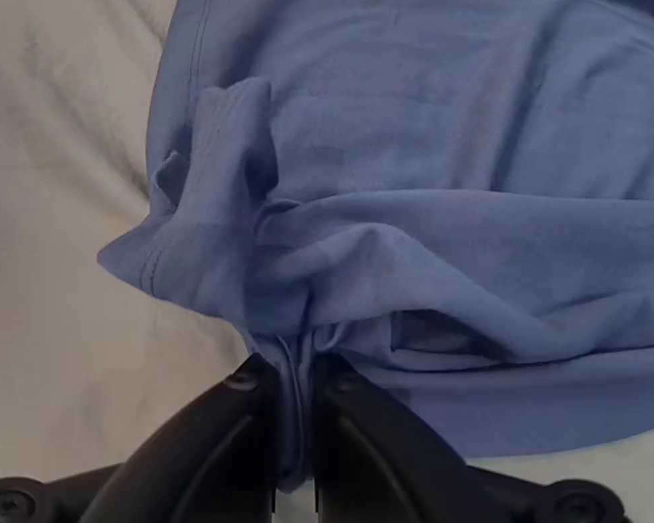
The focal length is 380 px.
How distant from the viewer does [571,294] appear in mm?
150

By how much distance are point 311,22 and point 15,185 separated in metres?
0.172

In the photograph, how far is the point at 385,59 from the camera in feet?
0.573

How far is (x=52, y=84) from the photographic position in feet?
0.481

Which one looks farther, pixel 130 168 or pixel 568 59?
pixel 568 59

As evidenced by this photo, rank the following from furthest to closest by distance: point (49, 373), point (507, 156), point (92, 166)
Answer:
1. point (507, 156)
2. point (92, 166)
3. point (49, 373)

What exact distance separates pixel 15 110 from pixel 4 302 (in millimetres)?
103

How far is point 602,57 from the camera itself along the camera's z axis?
184mm

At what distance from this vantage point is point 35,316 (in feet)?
0.387

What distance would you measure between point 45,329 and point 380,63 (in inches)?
7.66

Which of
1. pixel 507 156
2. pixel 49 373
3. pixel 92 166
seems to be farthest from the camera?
pixel 507 156

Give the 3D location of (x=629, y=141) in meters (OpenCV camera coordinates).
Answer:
(0.180, -0.060, 0.170)

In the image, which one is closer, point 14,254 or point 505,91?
point 14,254

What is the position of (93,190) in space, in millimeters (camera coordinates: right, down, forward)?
(-95, -26, 134)

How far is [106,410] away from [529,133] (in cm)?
22.7

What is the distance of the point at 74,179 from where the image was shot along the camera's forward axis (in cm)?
13.4

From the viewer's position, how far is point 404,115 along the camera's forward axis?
0.171 metres

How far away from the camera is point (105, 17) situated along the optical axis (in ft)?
0.541

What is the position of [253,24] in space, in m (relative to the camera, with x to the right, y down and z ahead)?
(-0.037, -0.122, 0.167)

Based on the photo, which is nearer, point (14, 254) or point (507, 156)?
point (14, 254)

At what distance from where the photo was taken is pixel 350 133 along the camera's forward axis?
6.51 inches

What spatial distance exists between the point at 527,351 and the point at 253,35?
0.196m

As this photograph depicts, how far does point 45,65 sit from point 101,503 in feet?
0.702
